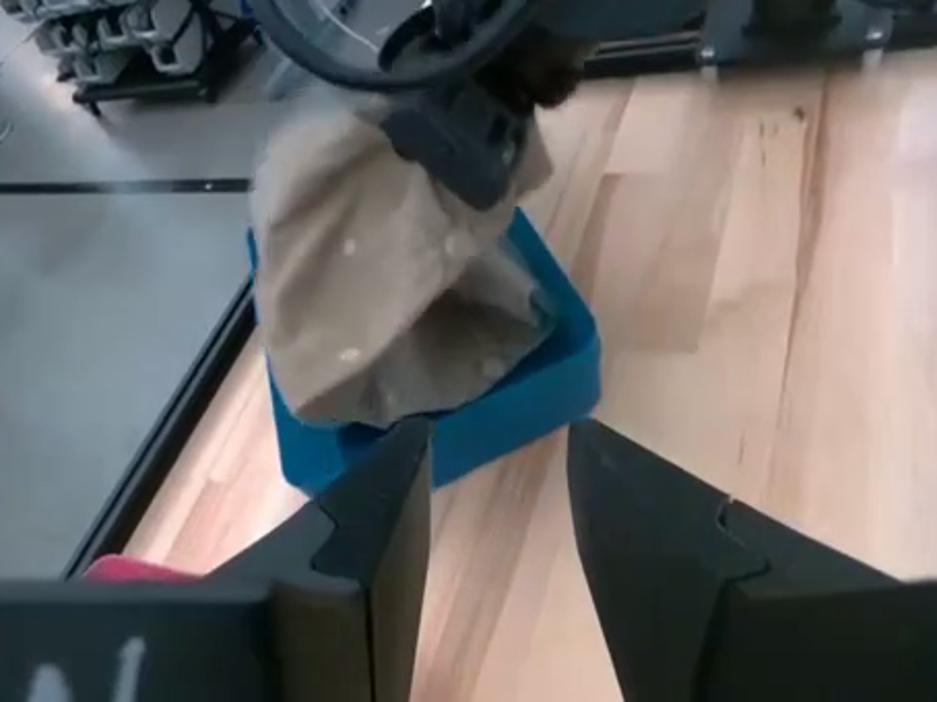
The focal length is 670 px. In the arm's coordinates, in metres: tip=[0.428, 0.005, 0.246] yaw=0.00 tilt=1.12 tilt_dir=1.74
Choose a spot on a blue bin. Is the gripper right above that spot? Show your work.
Blue bin: at (550, 380)
Where the gripper would land: below the image
Error right in the image ≈ -0.018 m
Error up in the image ≈ 0.164 m
Image right, in the arm's axes = (cos(yaw), sin(yaw)) = (cos(0.00), sin(0.00)) = (1.000, 0.000)
Image up, in the arm's axes = (-sin(yaw), cos(yaw)) = (0.000, 1.000)
Move = error right × image right + error up × image up = -0.018 × (1.000, 0.000) + 0.164 × (0.000, 1.000) = (-0.018, 0.164) m
New position = tip + move = (0.428, 0.005) + (-0.018, 0.164) = (0.410, 0.169) m
Length of the move = √((-0.018)² + 0.164²) = 0.165 m
Lined up (within 0.02 m)? 0.165 ≥ 0.02, so no
